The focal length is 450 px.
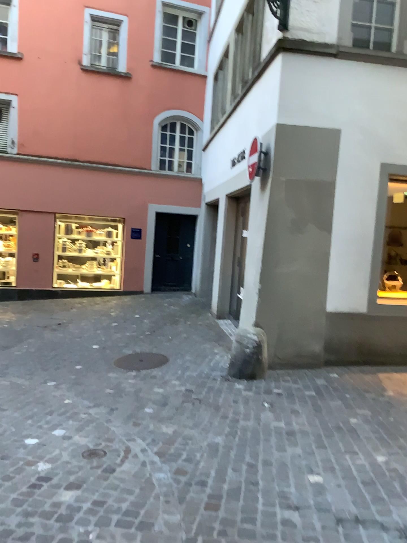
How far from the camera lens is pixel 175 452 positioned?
3174mm

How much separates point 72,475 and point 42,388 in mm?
1876

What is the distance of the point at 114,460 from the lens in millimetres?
2998

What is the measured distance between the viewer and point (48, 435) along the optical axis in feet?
11.0

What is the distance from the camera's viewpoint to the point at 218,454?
3156 mm

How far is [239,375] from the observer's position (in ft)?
16.1

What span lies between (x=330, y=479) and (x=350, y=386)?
205 cm

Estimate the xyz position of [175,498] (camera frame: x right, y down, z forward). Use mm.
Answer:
(-153, 1331, 2590)

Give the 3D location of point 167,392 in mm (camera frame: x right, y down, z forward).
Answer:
(-345, 1243, 4441)

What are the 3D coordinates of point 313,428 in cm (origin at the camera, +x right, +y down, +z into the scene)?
(89, 130, 362)

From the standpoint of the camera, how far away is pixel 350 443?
11.0 feet

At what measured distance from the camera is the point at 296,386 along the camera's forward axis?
15.5 feet

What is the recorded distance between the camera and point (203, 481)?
2789 millimetres

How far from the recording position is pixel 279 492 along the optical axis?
8.81 ft
